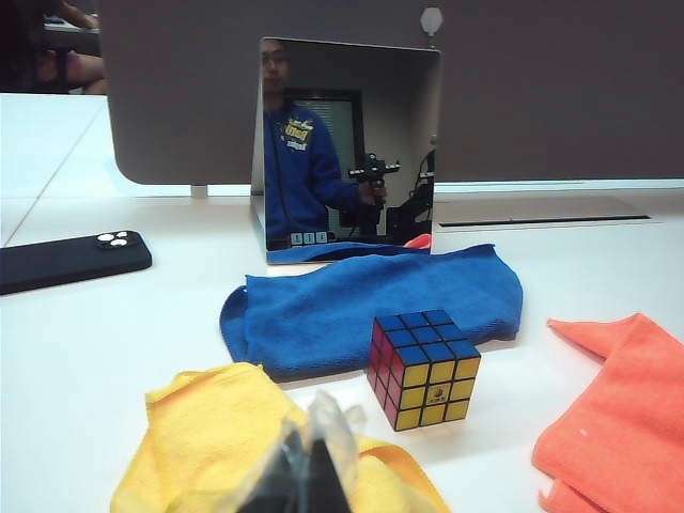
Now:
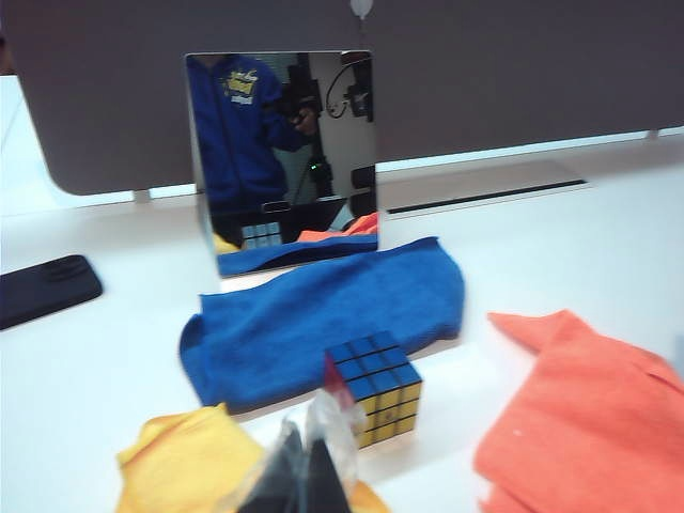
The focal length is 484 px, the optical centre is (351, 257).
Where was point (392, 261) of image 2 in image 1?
[444, 264]
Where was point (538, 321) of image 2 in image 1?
[605, 326]
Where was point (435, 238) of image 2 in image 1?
[491, 246]
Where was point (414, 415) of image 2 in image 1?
[467, 399]
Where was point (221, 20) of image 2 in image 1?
[294, 26]
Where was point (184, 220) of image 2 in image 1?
[237, 216]
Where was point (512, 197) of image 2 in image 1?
[571, 223]
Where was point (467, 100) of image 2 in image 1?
[527, 128]
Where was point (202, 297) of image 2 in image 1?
[248, 277]
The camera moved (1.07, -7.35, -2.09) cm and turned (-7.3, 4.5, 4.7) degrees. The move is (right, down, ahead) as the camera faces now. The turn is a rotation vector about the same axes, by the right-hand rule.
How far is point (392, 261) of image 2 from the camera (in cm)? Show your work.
Same point in image 1: (444, 264)
Lens distortion: small
With the camera's turn undone = (444, 264) rotated by (7.3, -4.5, -4.7) degrees = (403, 196)
Parallax in y = 196 - 261 = -65 px
Pixels from centre = 196 - 257 = -61 px
Depth = (focal length * move down - pixels from centre * move ahead) / parallax = (484 * (-7.35) - (-61) * (-2.09)) / (-65) = (-3557.4 - 127.49) / (-65) = -3684.89 / (-65) = 56.7 cm
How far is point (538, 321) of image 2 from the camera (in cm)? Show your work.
Same point in image 1: (605, 326)
Lens distortion: small
With the camera's turn undone = (605, 326) rotated by (7.3, -4.5, -4.7) degrees = (559, 244)
Parallax in y = 244 - 321 = -77 px
Pixels from centre = 244 - 257 = -13 px
Depth = (focal length * move down - pixels from centre * move ahead) / parallax = (484 * (-7.35) - (-13) * (-2.09)) / (-77) = (-3557.4 - 27.17) / (-77) = -3584.57 / (-77) = 46.6 cm
